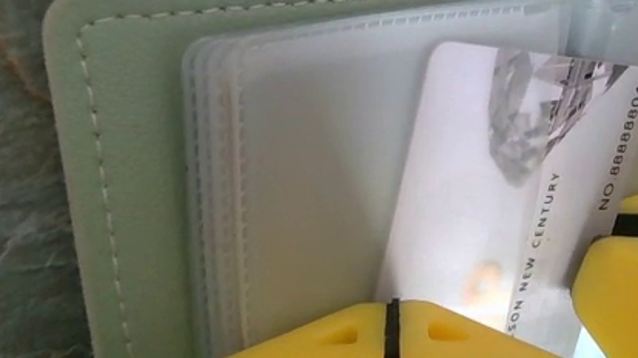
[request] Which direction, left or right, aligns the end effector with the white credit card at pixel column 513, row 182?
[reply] Right.
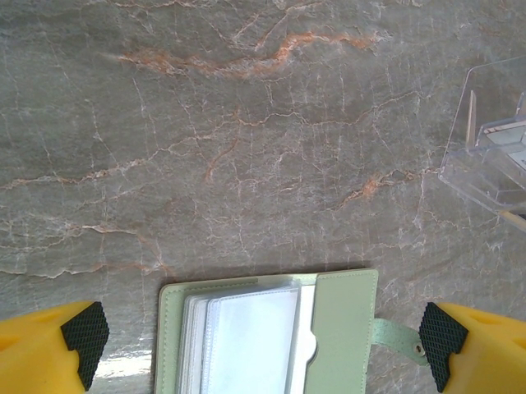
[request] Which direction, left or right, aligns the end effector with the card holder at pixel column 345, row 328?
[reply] Right.
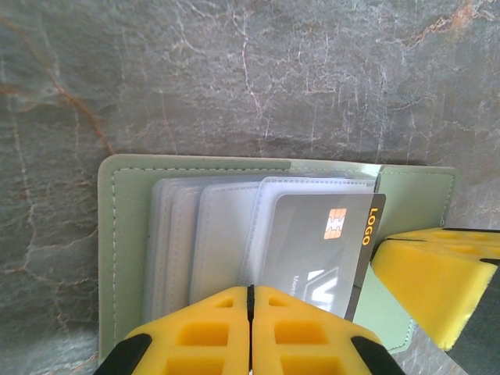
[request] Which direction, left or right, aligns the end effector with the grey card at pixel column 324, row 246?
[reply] Right.
